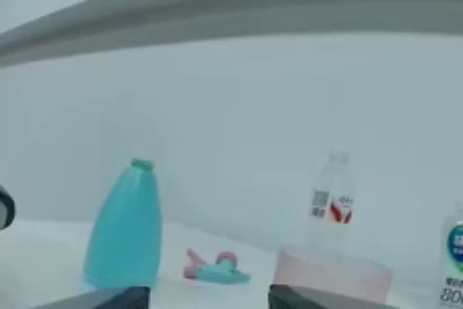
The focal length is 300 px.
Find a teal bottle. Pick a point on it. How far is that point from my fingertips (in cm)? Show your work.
Where the fingertips would meet: pixel (191, 281), depth ≈ 10.7 cm
Teal bottle: pixel (128, 224), depth ≈ 29.9 cm
Ahead = object depth - fingertip depth = 29.9 - 10.7 = 19.2 cm
Right of the fingertips ≈ -7.6 cm
Down from the fingertips ≈ 3.5 cm
Straight-line distance = √(ahead² + right² + down²) = √(19.2² + (-7.6)² + 3.5²) = 20.9 cm
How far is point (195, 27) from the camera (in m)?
1.019
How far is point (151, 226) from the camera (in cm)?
31.6
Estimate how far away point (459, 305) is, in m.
0.308
